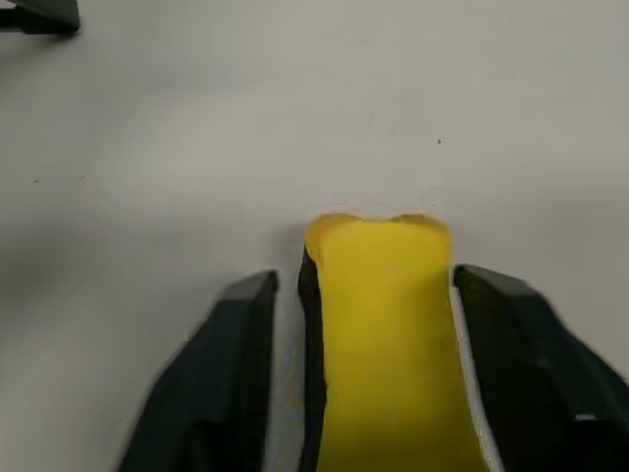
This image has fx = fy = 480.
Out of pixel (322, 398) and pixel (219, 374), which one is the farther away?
Pixel (322, 398) is further.

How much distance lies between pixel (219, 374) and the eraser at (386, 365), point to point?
They're about 3.8 centimetres apart.

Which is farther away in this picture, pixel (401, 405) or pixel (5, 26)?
Pixel (5, 26) is farther.

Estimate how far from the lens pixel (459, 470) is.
That's 8.4 centimetres.

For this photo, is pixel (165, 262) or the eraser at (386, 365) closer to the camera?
The eraser at (386, 365) is in front.

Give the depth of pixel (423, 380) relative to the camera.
Approximately 9.3 centimetres.

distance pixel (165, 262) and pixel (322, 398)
roughly 5.6 centimetres

